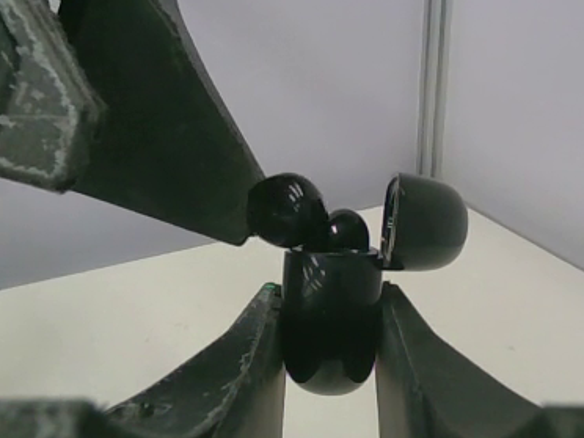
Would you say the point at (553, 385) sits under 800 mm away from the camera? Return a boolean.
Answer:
true
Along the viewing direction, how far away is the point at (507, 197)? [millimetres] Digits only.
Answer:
817
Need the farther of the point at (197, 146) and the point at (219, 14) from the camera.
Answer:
point at (219, 14)
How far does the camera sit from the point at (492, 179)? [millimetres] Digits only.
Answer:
841
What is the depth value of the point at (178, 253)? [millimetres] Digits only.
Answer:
764
